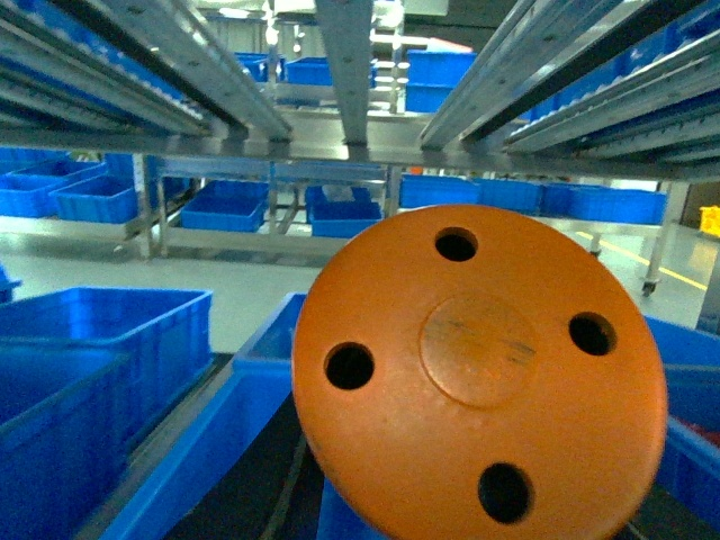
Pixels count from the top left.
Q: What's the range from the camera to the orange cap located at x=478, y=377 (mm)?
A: about 72 millimeters
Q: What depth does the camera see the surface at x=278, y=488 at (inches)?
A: about 2.7 inches
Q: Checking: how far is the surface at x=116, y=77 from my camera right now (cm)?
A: about 52.7 centimeters
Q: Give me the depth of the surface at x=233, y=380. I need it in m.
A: about 0.506 meters
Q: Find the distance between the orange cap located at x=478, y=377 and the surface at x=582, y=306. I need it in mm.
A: about 20 millimeters
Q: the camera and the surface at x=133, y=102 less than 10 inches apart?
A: nope
